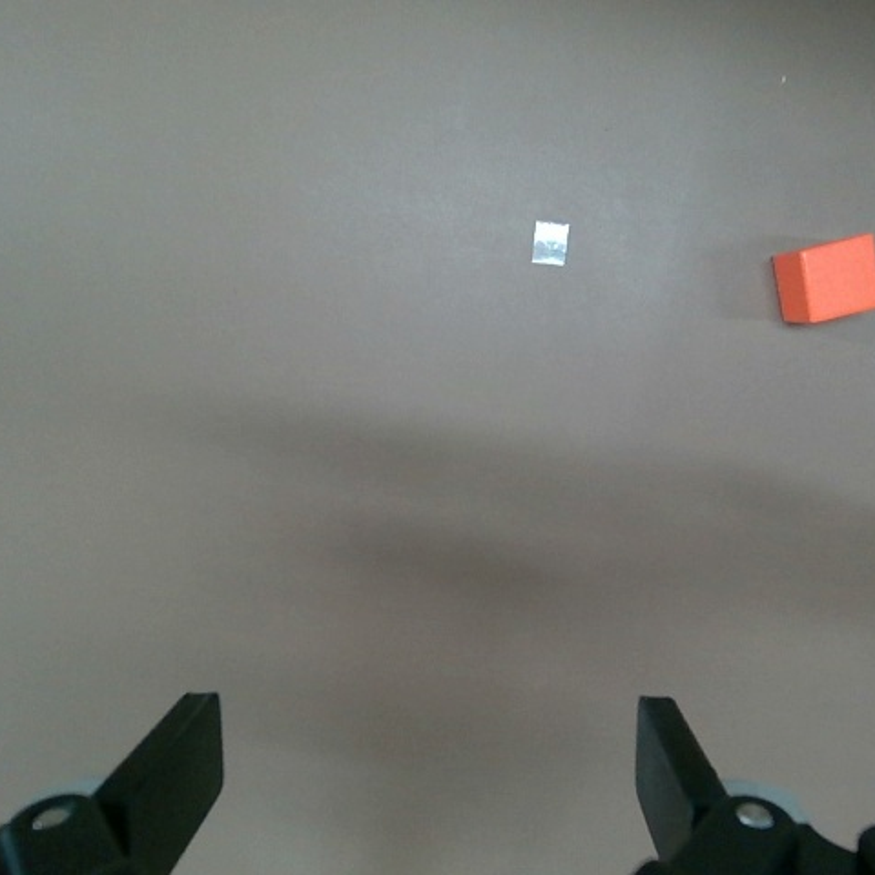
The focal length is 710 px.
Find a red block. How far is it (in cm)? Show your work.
Position in the image: (828, 281)
Opposite edges: (821, 244), (837, 317)
Span in the image = √((837 − 821)² + (317 − 244)²) = 75 px
Real span ≈ 5.0 cm
Distance = focal length × real span / span in the image = 710 × 5.0 / 75 = 47.3 cm
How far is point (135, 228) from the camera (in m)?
0.513
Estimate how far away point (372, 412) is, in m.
0.536
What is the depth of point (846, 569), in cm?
55.5
